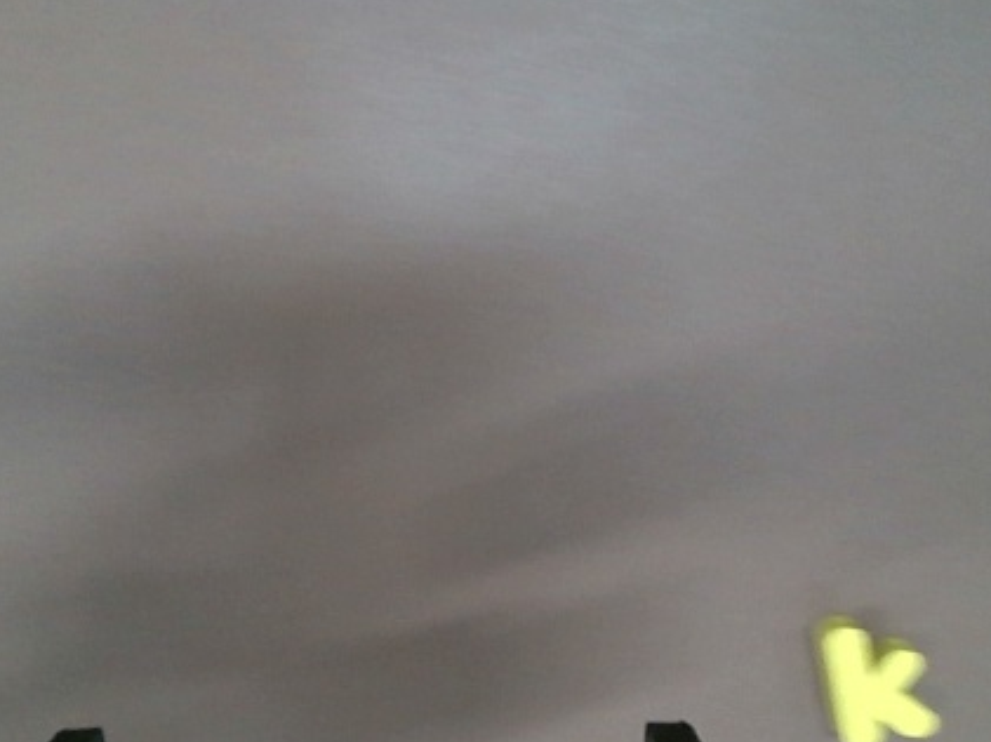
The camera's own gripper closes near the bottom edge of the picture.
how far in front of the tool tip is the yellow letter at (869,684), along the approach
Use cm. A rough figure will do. 5 centimeters ahead.
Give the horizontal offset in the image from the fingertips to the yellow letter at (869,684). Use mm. I'd say 116 millimeters to the right.
